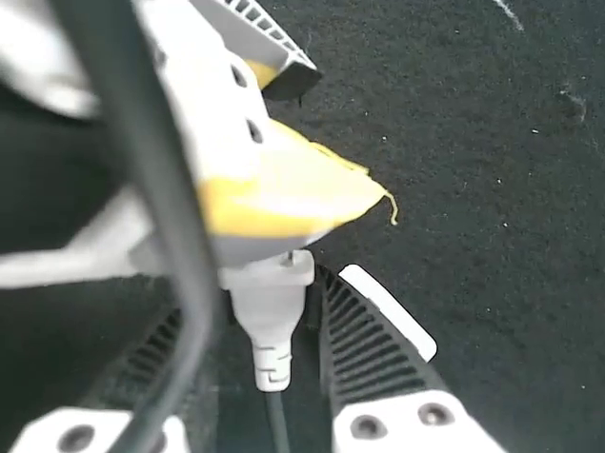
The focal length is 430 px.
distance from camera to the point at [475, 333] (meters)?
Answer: Approximately 0.204m
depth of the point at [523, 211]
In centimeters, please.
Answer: Approximately 22.9cm
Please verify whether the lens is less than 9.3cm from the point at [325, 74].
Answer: No
